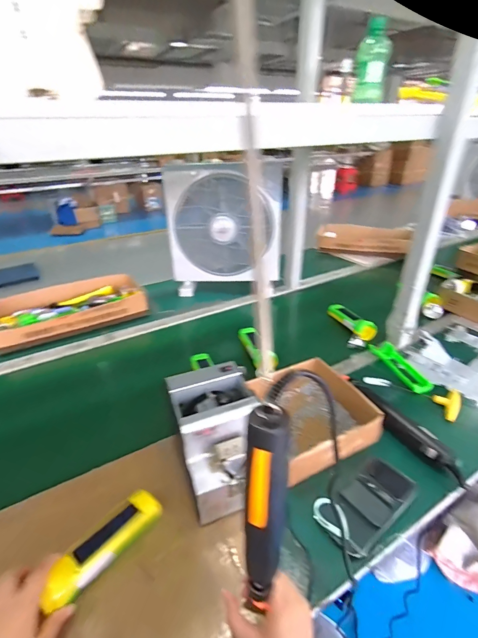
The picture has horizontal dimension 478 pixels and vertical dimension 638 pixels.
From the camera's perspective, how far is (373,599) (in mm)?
1016

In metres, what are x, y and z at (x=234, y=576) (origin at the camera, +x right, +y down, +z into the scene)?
(-0.006, 0.321, 0.411)

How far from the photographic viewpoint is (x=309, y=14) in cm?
84.2

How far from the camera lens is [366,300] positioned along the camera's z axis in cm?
113.7

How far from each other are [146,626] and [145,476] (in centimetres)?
21.1

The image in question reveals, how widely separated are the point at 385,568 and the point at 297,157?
1.290 m

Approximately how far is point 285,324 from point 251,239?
31.6 cm

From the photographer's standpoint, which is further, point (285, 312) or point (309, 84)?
point (285, 312)

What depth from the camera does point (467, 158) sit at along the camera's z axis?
1957 millimetres

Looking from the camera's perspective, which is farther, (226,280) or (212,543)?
(226,280)

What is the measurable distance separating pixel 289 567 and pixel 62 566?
285 millimetres

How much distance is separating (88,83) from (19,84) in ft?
0.243

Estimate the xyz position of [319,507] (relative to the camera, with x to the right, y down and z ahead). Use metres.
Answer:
(0.120, 0.280, 0.490)

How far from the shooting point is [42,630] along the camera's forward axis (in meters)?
0.347

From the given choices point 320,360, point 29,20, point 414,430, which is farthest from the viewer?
point 320,360

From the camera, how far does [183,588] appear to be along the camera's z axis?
0.424 metres

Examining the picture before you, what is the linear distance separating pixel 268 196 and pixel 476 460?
83.9 centimetres

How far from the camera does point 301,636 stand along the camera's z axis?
14.01 inches

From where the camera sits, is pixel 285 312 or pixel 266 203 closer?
pixel 266 203

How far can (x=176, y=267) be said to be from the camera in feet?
3.744

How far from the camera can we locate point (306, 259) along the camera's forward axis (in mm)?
1541

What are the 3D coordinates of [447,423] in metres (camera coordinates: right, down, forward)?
(0.402, 0.201, 0.633)

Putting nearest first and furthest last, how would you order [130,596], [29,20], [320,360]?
[29,20]
[130,596]
[320,360]
